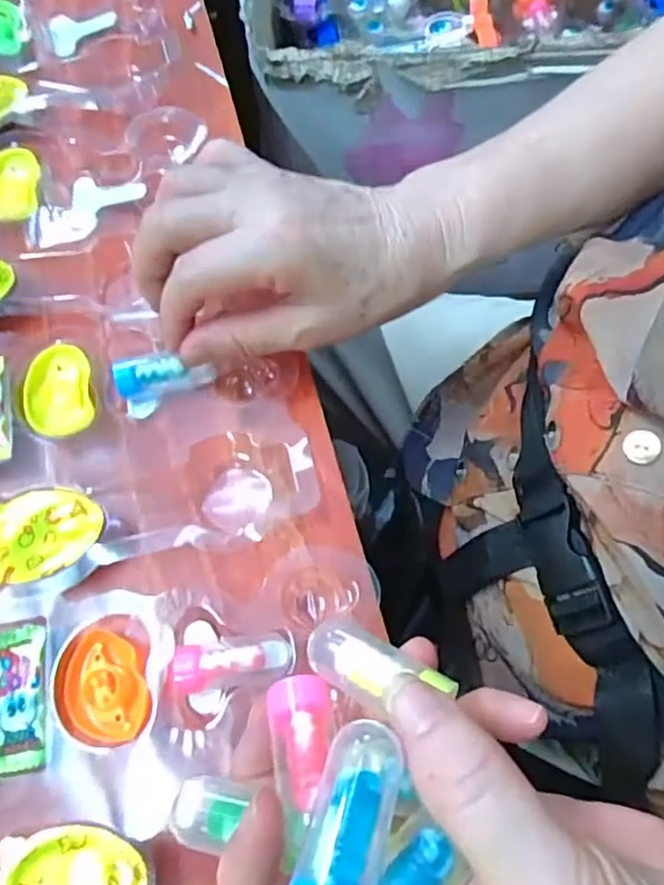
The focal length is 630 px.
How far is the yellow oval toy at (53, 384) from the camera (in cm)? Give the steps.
Endpoints: (58, 342), (58, 439)
True size: about 4.7 cm
Size in the image = 439 - 342 = 97 px
Depth = focal length * true size / size in the image = 630 * 4.7 / 97 = 30.5 cm
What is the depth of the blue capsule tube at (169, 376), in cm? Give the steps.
Endpoints: (114, 386), (211, 369)
True size: about 4.8 cm
Size in the image = sqrt((211 - 114)^2 + (386 - 369)^2) = 98 px
Depth = focal length * true size / size in the image = 630 * 4.8 / 98 = 30.9 cm
